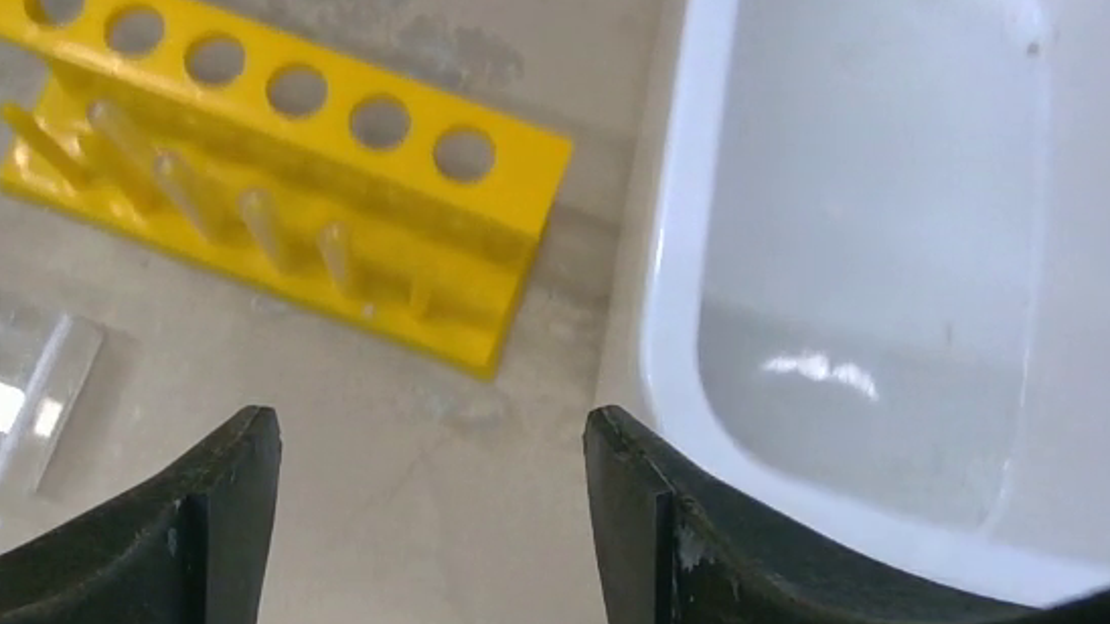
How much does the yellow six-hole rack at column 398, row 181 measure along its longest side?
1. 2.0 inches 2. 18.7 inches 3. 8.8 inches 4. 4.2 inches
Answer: 3. 8.8 inches
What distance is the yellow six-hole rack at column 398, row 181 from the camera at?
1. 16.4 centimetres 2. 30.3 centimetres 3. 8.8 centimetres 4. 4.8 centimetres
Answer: 2. 30.3 centimetres
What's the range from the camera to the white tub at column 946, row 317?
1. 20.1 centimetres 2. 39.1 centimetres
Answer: 2. 39.1 centimetres
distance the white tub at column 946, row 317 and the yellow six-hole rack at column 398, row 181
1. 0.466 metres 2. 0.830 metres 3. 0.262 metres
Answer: 3. 0.262 metres
